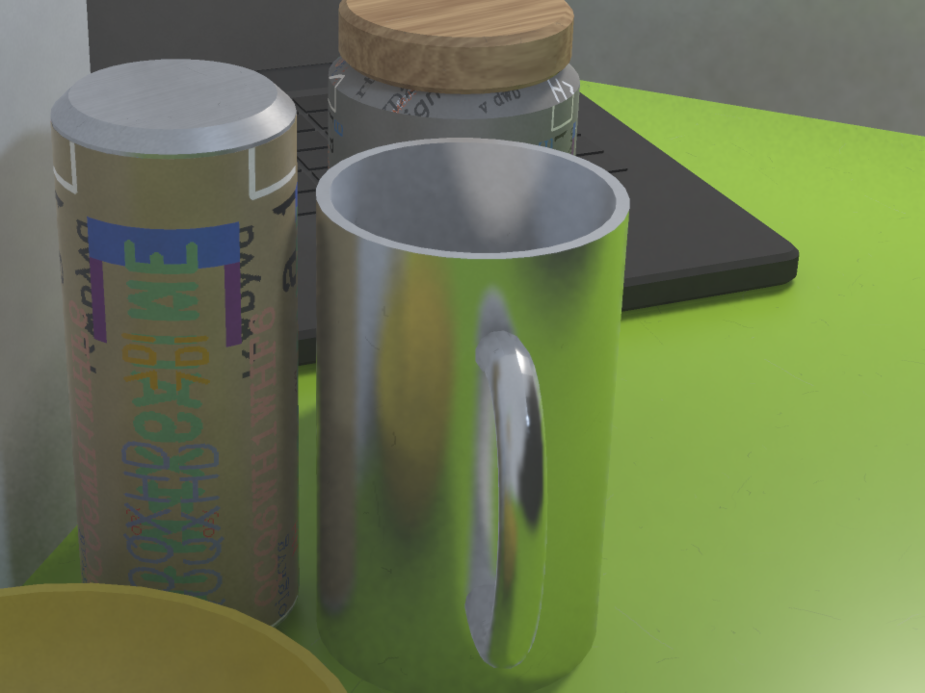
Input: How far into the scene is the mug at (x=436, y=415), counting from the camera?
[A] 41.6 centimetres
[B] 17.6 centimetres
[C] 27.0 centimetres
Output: [A]
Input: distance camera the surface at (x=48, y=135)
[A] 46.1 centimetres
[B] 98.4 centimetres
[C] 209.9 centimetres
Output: [A]
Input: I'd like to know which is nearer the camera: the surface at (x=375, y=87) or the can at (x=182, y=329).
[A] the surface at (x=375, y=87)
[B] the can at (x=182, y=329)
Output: [B]
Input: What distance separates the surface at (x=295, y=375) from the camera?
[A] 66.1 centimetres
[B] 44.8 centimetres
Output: [B]
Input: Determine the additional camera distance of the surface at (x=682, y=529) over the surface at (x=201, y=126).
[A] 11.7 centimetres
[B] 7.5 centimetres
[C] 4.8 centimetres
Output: [A]
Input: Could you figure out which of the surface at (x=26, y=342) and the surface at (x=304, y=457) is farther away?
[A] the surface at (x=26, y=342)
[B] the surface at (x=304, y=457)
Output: [B]
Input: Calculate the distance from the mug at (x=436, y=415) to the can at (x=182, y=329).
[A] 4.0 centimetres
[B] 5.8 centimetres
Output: [B]
